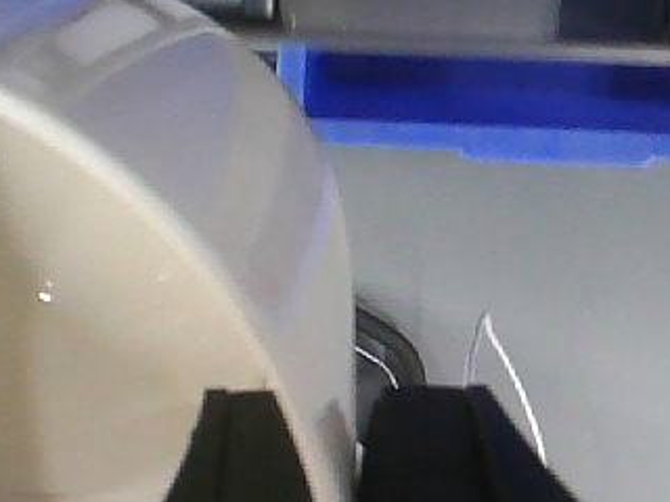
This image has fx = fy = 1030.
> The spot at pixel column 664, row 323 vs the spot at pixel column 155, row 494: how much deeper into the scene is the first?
Around 31.7 inches deeper.
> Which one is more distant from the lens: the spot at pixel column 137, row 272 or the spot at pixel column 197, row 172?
The spot at pixel column 137, row 272 is further away.
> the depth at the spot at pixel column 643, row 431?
It's 39.3 inches away.
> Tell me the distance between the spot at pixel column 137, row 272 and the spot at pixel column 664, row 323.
approx 35.1 inches
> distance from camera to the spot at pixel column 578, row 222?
I'd estimate 38.8 inches.
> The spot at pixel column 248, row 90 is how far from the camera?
Its depth is about 4.9 inches.
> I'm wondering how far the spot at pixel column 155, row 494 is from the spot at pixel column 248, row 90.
3.4 inches
